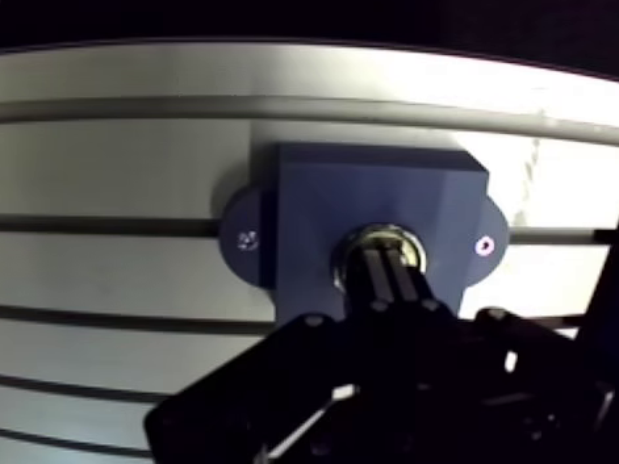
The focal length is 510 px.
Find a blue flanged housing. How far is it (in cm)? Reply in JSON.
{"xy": [302, 200], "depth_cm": 17.1}
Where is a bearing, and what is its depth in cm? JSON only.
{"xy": [384, 237], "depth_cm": 17.4}
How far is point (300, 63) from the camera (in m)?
0.174
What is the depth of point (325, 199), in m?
0.172
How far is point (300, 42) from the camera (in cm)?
17.5
